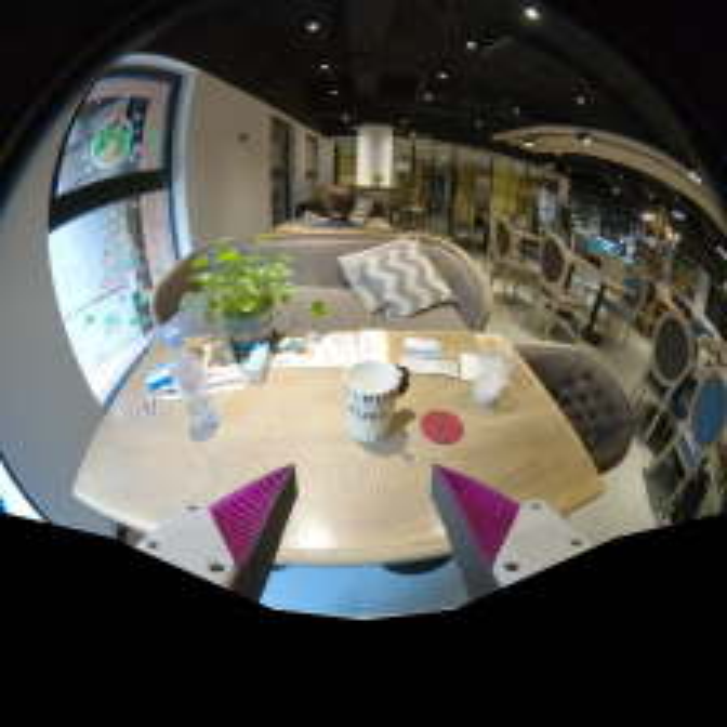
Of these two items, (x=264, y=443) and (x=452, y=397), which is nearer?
(x=264, y=443)

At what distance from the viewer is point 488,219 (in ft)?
18.298

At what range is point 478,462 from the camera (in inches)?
18.81

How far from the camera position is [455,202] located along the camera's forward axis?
5472 millimetres

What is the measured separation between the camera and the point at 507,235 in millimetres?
2552

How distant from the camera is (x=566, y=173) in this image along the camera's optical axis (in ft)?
13.333

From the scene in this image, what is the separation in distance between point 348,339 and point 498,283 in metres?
3.665

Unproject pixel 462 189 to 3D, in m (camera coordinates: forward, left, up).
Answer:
(5.292, -2.205, 3.906)

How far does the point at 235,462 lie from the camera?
456 millimetres

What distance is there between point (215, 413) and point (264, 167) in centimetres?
349.1

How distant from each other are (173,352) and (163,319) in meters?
1.151

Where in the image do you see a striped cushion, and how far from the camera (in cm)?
[394, 274], 142.7 cm

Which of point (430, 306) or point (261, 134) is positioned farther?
point (261, 134)

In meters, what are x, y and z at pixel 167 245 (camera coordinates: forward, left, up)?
(1.475, 1.376, 0.812)

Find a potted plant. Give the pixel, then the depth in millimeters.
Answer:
[238,293], 620 millimeters

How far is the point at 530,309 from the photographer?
108.05 inches

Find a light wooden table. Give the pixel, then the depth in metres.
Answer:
(326, 439), 0.517 metres

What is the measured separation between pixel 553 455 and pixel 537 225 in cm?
732.6

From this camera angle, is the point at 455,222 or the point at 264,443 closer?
the point at 264,443

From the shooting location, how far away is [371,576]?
33.35 inches
